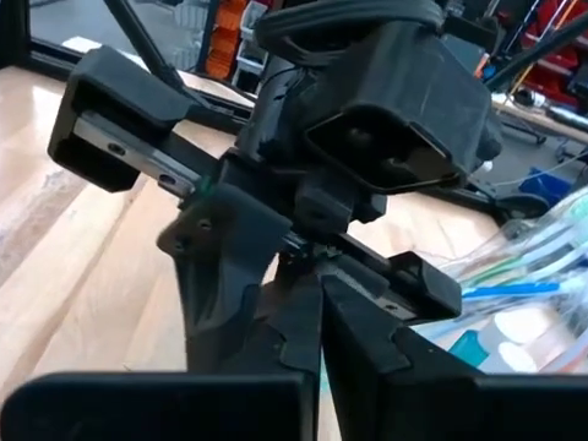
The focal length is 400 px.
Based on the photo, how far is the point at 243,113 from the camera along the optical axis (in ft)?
1.88

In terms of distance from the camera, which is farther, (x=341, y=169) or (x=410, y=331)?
(x=341, y=169)

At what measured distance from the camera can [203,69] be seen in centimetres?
242.9

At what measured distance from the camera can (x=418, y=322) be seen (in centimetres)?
18.1

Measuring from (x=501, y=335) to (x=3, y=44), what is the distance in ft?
1.98

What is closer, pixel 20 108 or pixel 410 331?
pixel 410 331

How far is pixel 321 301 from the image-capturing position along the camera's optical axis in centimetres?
8.7

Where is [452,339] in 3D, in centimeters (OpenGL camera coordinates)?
(11.2, -8.4, -28.1)

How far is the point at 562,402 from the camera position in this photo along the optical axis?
0.04 metres

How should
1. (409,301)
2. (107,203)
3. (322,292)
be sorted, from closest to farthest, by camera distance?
(322,292), (409,301), (107,203)

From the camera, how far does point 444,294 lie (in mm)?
173

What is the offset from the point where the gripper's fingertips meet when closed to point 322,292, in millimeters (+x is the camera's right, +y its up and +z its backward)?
(0, 2, 16)

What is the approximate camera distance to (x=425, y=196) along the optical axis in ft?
1.97

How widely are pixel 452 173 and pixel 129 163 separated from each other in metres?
0.11

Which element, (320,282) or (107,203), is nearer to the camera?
(320,282)

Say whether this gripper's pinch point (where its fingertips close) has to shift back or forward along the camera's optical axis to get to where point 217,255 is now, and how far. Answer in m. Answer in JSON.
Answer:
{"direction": "forward", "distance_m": 0.033}

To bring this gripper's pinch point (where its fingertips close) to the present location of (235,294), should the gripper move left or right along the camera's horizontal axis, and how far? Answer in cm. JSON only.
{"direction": "left", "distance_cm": 2.6}

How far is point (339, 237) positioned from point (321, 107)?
5.2cm

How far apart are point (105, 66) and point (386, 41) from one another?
9.1cm

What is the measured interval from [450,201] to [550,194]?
2.95m

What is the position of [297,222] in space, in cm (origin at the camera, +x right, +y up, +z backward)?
(0.1, -0.1, -15.4)

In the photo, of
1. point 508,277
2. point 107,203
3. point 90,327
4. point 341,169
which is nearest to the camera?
point 341,169

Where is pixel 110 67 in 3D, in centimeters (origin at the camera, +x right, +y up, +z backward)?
(-6.1, 5.1, -12.8)

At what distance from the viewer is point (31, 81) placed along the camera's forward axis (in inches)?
18.67

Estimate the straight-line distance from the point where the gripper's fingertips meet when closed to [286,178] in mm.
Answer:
54

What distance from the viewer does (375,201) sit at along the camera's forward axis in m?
0.16
